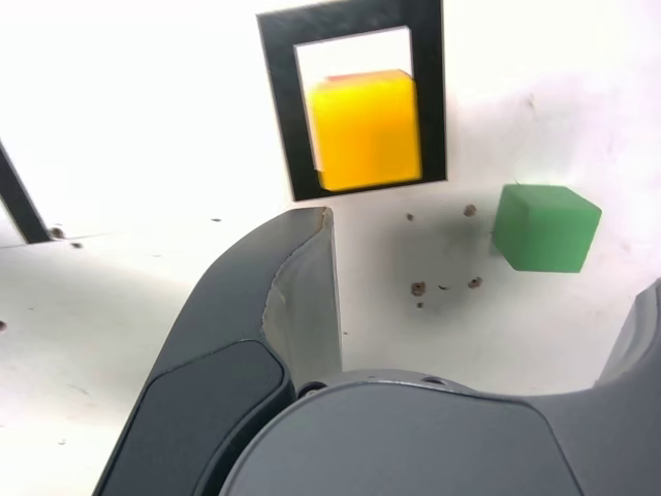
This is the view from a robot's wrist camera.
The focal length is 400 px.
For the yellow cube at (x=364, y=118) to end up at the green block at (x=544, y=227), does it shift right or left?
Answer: Right
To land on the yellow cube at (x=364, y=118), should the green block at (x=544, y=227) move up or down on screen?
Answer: Up
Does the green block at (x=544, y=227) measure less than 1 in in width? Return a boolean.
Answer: False
